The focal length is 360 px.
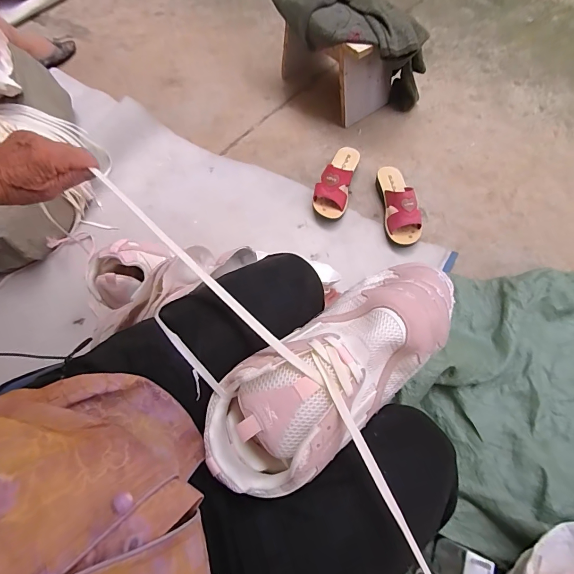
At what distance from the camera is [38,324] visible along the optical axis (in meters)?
0.89

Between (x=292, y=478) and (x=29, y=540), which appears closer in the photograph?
(x=29, y=540)

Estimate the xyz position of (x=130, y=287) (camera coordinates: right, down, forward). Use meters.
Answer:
(-0.268, 0.001, 0.621)

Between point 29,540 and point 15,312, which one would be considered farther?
point 15,312

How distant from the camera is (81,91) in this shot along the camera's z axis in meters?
1.12

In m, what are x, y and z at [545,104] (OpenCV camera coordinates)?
(0.751, -0.532, 1.055)

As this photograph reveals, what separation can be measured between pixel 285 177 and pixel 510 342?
25.85 inches

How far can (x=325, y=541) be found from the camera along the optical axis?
309mm

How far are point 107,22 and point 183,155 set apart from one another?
2.441 feet

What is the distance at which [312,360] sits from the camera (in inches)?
12.94

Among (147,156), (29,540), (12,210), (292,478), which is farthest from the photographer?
(147,156)

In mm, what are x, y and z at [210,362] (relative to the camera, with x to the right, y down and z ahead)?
(-75, 74, 355)

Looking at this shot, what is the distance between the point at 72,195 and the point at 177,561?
88.9cm

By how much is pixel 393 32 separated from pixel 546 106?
56.8cm

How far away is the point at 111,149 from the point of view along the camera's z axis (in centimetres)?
101.9

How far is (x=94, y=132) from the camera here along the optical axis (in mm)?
1036

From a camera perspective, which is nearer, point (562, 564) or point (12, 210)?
point (562, 564)

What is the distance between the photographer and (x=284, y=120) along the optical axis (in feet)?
3.51

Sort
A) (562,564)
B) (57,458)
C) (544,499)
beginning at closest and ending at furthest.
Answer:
(57,458) < (562,564) < (544,499)

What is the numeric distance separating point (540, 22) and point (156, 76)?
1.28m

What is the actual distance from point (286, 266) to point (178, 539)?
10.59 inches

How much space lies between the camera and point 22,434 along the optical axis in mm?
218

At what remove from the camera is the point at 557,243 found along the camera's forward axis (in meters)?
0.83
